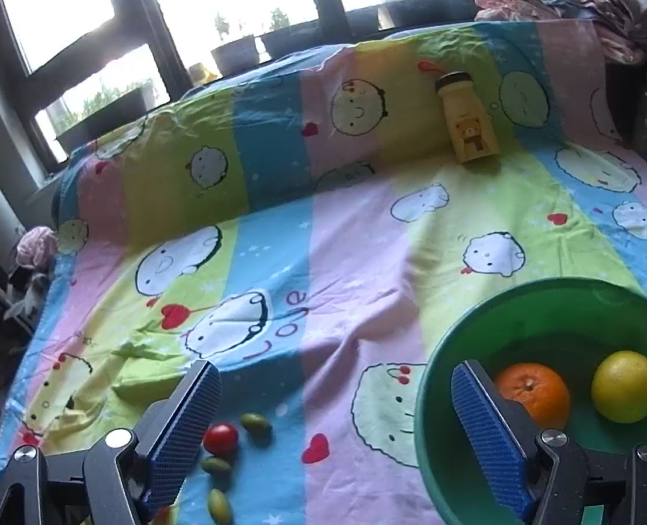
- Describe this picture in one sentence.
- Two black gripper jaws with blue pads reach over a colourful cartoon-print sheet by a window, where a green bowl of fruit, some small red and green oval items and a yellow bottle are laid out.
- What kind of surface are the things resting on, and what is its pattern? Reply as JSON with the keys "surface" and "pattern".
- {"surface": "fabric sheet", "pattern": "pastel stripes with white cartoon characters and red hearts"}
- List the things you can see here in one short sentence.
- There is a green bowl holding an orange and a yellow citrus fruit, a yellow bottle with a dark cap, small green and red oval items, a patterned sheet, potted plants by the window and black and blue grippers.
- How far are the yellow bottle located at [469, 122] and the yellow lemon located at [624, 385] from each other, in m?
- About 0.414 m apart.
